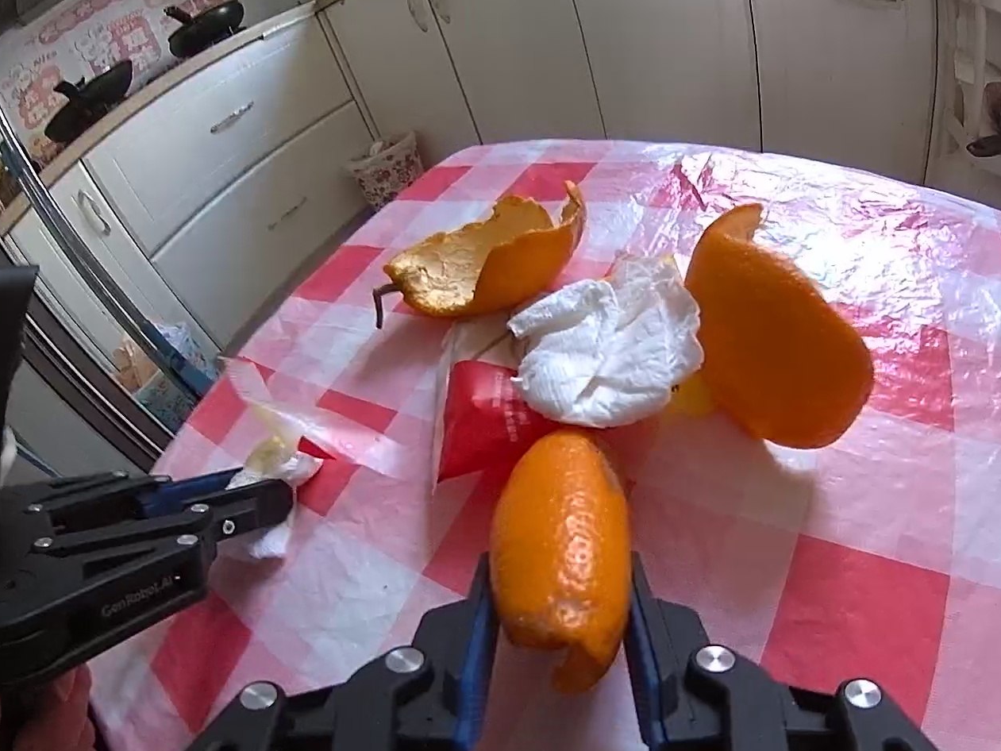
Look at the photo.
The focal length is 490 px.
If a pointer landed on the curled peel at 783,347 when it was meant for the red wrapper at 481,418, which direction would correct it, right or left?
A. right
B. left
B
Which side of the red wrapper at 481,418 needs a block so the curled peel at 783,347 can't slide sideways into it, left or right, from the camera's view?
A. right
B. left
A
